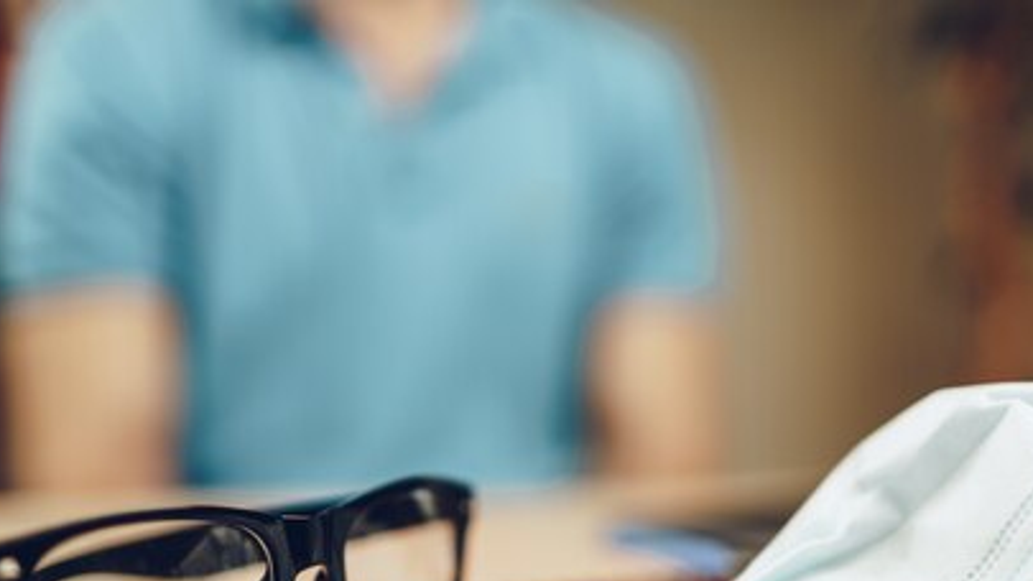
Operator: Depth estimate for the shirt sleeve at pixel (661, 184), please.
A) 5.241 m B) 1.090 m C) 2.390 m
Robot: B)
